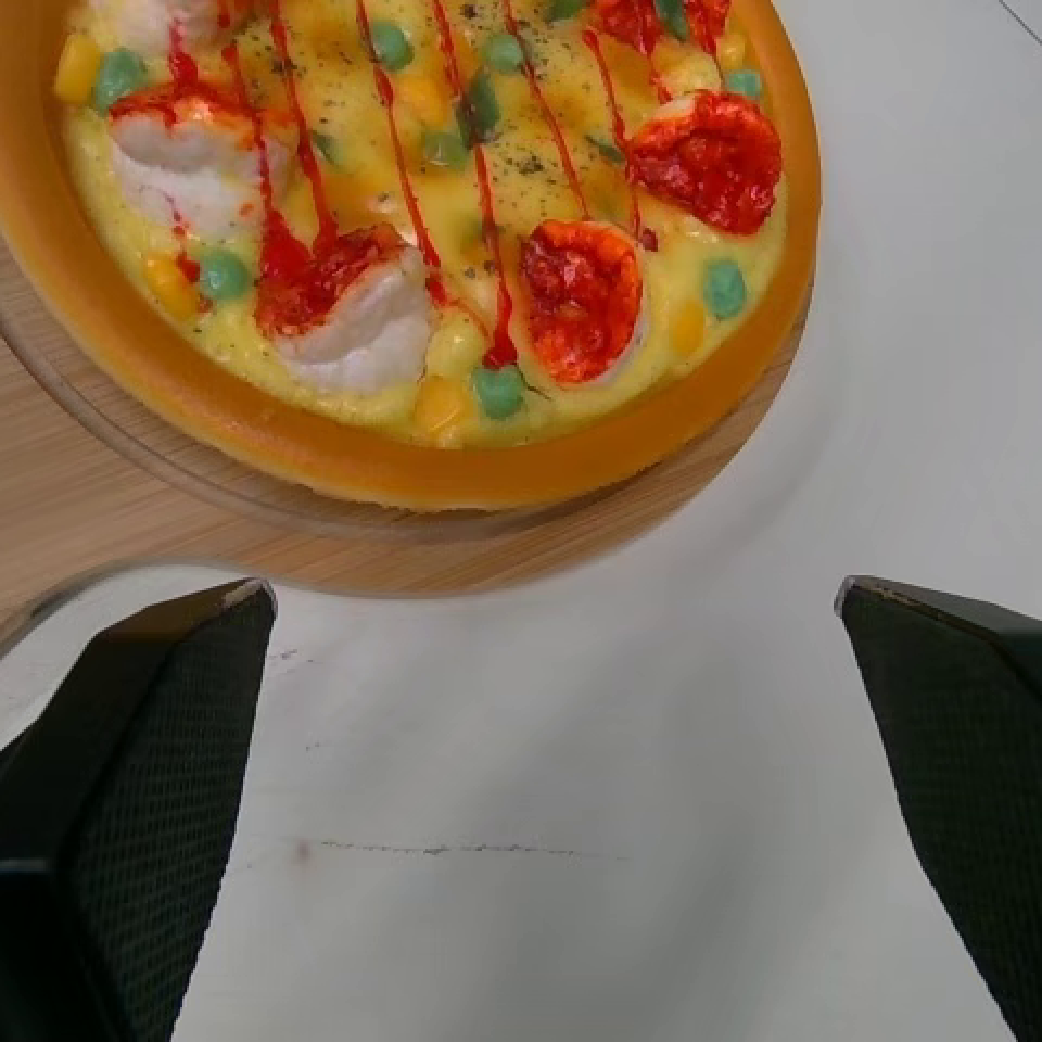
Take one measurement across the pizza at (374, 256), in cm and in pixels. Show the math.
Real size ~ 14.8 cm
Opposite edges: (16, 256), (812, 256)
Apparent size = 812 - 16 = 796 px
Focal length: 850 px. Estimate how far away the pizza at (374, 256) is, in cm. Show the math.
Depth = focal length * real size / apparent size = 850 * 14.8 / 796 = 15.8 cm
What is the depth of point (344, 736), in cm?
16.4
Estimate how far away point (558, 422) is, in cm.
15.1
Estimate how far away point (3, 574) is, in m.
0.141
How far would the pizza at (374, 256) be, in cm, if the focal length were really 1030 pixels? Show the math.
Depth = focal length * real size / apparent size = 1030 * 14.8 / 796 = 19.2 cm
